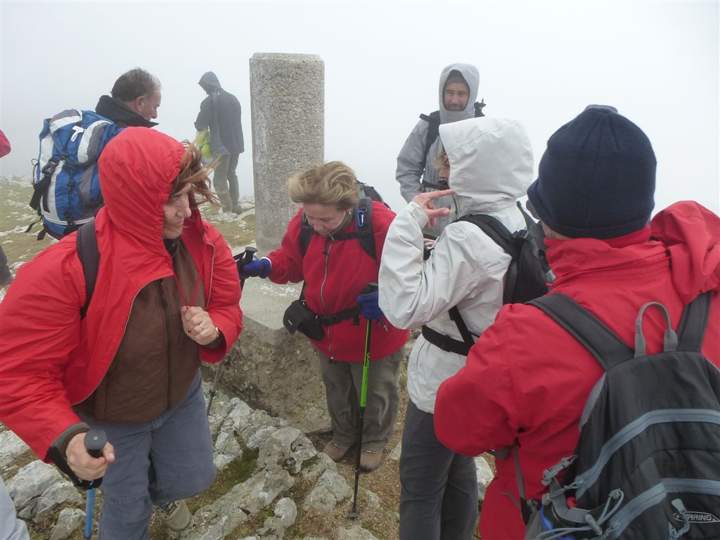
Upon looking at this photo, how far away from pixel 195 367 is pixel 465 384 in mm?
1702

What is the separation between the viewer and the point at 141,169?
1986mm

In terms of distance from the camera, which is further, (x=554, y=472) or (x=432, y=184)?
(x=432, y=184)

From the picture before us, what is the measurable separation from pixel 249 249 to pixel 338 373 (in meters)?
1.32

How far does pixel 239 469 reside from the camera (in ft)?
12.4

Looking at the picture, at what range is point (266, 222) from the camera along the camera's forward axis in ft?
17.7

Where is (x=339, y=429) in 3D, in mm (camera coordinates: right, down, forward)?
(-189, 1502, 4031)

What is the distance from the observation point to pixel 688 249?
56.9 inches

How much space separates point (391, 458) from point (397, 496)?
1.38 feet

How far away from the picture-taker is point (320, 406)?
4.66 m

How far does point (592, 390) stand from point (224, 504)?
3.06m

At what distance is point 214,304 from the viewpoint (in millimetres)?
2701

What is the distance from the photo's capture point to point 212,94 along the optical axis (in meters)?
9.48

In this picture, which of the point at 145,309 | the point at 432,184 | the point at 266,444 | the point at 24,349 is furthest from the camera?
the point at 432,184

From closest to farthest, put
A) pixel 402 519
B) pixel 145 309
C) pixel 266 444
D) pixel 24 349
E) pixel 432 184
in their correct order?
pixel 24 349, pixel 145 309, pixel 402 519, pixel 266 444, pixel 432 184

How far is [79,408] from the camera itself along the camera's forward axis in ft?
7.44

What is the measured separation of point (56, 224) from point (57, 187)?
33 centimetres

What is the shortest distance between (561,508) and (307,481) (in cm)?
268

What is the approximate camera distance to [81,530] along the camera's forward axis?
10.1 feet

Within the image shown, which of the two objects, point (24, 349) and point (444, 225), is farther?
point (444, 225)

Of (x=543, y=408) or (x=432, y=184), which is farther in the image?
(x=432, y=184)

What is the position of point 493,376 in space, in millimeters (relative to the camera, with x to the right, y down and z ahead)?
(454, 361, 1448)

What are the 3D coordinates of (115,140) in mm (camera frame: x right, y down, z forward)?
(-1157, -611, 2023)
